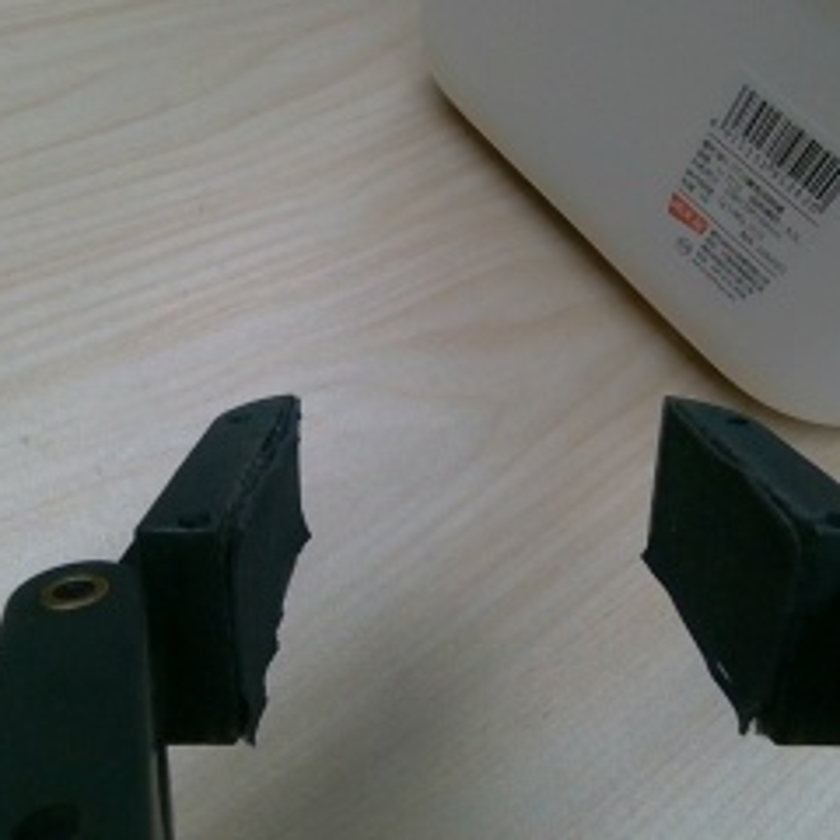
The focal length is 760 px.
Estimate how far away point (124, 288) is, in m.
0.169
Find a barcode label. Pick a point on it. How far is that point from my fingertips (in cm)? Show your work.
Where the fingertips would meet: at (481, 470), depth ≈ 11.4 cm
Barcode label: at (757, 127), depth ≈ 13.0 cm
Ahead = object depth − fingertip depth = 13.0 − 11.4 = 1.6 cm
Right of the fingertips ≈ 4.9 cm
Down from the fingertips ≈ -5.8 cm
Straight-line distance = √(ahead² + right² + down²) = √(1.6² + 4.9² + (-5.8)²) = 7.8 cm
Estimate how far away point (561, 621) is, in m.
0.142
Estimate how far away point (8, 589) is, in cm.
13.2
